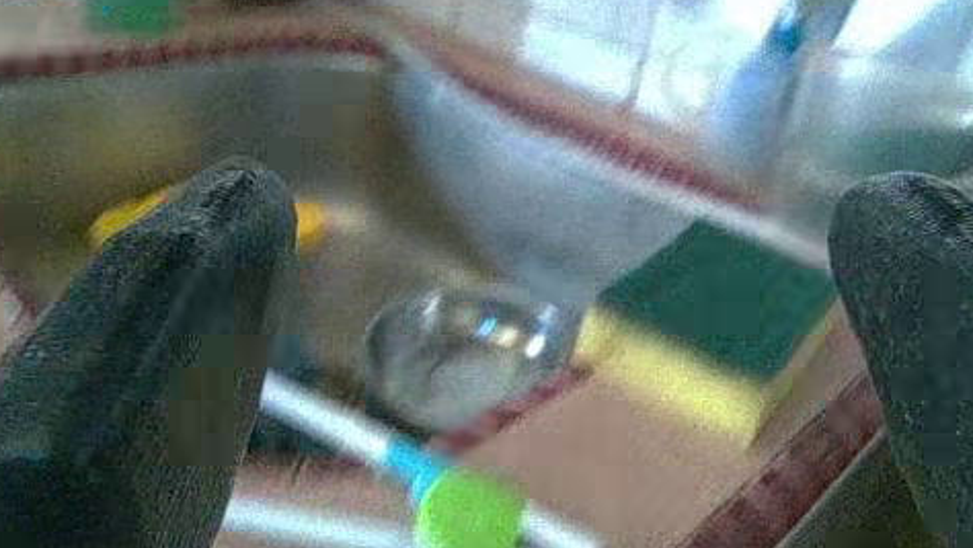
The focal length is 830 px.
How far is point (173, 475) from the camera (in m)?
0.07
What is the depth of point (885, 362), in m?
0.09
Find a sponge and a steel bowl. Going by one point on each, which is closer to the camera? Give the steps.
Sponge: at (705, 333), depth ≈ 27.9 cm
Steel bowl: at (452, 354), depth ≈ 53.5 cm
Depths: 27.9 < 53.5
Closer to the camera: sponge
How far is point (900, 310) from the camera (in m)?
0.08
